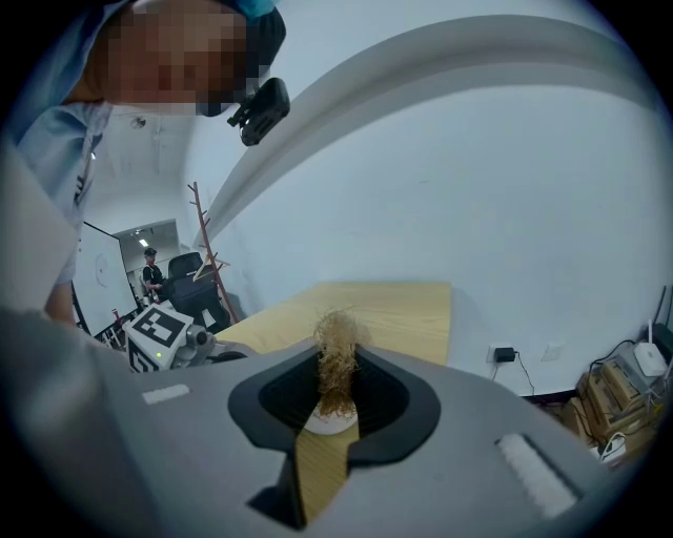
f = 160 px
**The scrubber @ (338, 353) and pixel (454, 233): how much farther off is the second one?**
It's 0.321 metres deeper.

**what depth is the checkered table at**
This photo doesn't show any checkered table.

